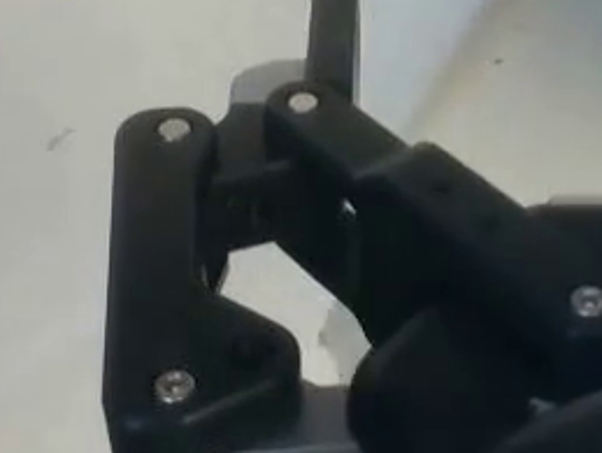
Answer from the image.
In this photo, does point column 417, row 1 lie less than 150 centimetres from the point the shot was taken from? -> yes
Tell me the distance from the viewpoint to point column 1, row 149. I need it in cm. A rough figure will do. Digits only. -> 64
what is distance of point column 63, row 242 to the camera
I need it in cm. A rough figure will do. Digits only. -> 68
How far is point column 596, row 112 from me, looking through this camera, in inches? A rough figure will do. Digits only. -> 26
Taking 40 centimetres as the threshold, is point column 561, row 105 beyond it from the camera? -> yes
